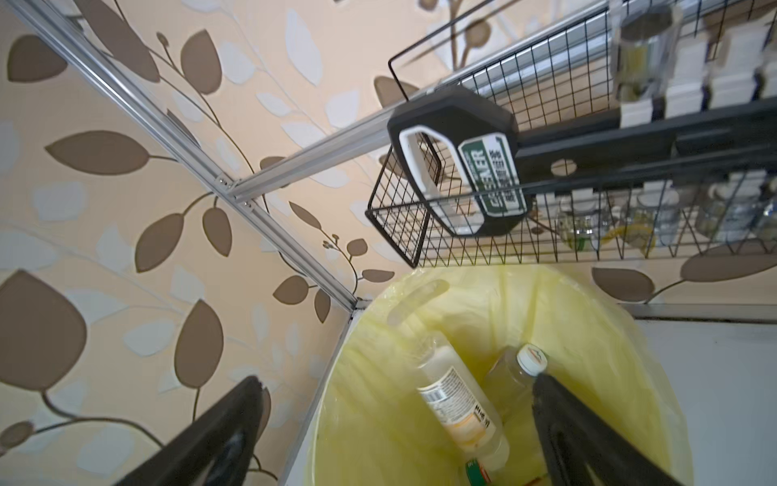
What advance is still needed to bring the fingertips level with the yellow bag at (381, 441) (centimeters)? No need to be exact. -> roughly 11 centimeters
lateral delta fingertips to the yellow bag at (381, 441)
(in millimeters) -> left: 16 millimeters
